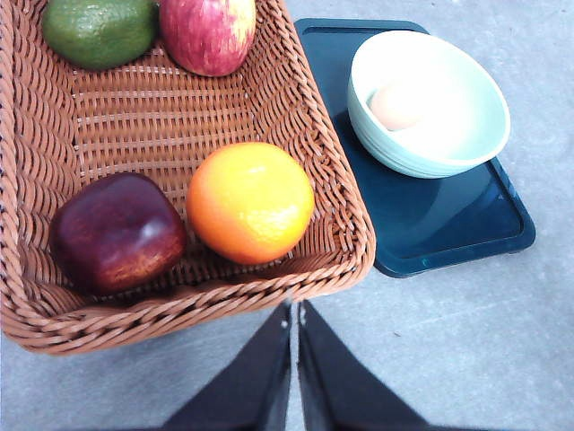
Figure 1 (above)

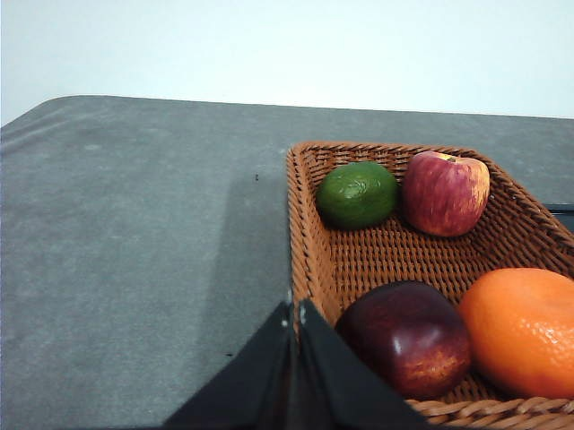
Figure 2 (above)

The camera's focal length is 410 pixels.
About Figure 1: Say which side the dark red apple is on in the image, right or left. Left
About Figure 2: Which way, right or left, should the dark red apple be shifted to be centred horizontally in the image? Left
